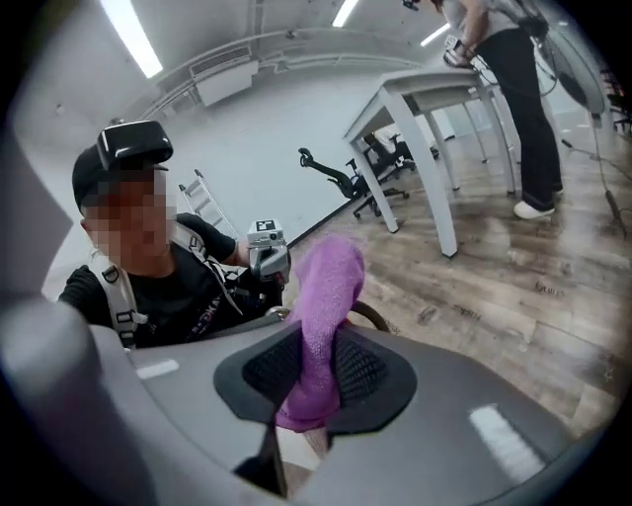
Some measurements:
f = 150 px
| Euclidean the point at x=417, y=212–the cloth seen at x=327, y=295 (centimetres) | 122 |
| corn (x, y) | not in the image |
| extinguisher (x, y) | not in this picture |
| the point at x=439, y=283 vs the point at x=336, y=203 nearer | point at x=439, y=283 |
